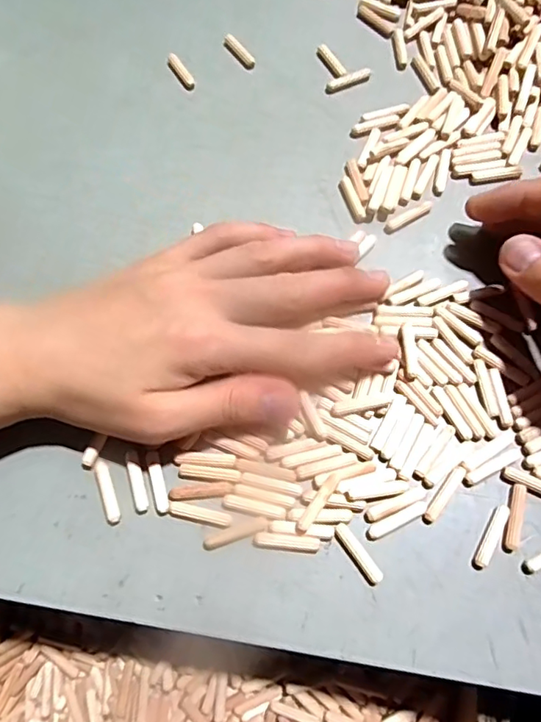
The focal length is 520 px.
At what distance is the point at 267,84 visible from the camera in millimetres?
333

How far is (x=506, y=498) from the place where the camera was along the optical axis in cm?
24.5

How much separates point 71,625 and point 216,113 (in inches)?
13.04

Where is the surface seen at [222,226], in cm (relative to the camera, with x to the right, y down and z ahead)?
(-2.5, -7.0, 27.0)

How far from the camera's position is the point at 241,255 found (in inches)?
9.95

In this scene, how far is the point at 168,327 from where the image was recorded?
22.4 centimetres

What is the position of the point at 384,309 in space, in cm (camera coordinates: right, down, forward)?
(5.9, -2.7, 27.4)

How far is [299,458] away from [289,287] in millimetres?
82

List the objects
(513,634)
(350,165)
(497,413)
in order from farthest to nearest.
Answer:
(350,165), (497,413), (513,634)

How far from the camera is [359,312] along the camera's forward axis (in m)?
0.27

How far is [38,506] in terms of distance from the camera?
0.25 m

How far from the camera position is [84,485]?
253mm

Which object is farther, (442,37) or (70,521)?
(442,37)

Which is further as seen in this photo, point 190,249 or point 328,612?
point 190,249

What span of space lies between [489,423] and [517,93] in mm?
204

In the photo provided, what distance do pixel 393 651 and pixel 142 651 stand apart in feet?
0.52

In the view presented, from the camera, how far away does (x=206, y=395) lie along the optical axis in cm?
23.0

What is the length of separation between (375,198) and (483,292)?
7.8cm

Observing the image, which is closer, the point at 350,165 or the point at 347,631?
the point at 347,631

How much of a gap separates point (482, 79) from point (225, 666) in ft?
1.25

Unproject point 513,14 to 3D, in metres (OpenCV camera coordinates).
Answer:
(0.146, -0.208, 0.314)

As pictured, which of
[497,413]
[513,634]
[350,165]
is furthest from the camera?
[350,165]

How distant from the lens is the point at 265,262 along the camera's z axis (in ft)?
0.83
